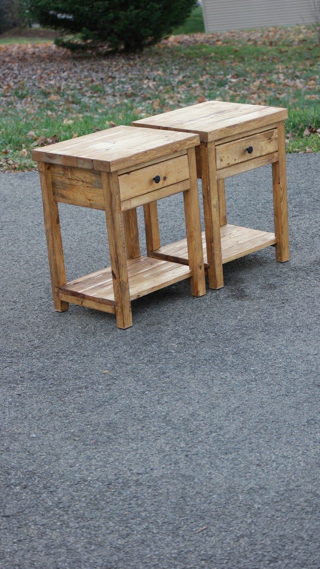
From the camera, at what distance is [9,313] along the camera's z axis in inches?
166

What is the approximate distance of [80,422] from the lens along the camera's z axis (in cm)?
299

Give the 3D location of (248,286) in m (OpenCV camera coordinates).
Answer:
(0.57, 0.01, 4.30)

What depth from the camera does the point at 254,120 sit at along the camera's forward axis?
4.12 m

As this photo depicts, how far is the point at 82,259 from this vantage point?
499cm

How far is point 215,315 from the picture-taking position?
3.93 metres

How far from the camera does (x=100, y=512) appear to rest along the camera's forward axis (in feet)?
7.91

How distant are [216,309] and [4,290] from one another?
1.51 metres

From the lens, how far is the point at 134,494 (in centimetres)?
249

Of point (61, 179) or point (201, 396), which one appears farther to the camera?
point (61, 179)

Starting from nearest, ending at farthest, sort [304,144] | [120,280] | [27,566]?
[27,566]
[120,280]
[304,144]

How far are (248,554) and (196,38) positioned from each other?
677 inches

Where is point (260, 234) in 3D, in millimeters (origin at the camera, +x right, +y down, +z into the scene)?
(705, -351, 4715)

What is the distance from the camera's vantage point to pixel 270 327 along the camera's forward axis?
12.2 ft

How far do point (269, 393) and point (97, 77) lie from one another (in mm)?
11910

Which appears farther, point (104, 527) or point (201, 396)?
point (201, 396)

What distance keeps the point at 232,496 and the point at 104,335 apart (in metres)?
1.57

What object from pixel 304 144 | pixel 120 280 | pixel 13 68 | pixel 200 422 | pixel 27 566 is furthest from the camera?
pixel 13 68

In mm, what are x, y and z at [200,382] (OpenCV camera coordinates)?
(194, 467, 3221)

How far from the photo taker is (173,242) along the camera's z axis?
4941 millimetres

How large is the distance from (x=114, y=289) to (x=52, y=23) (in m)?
12.1

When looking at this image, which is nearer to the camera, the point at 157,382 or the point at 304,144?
the point at 157,382

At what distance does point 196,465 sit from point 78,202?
1771 mm
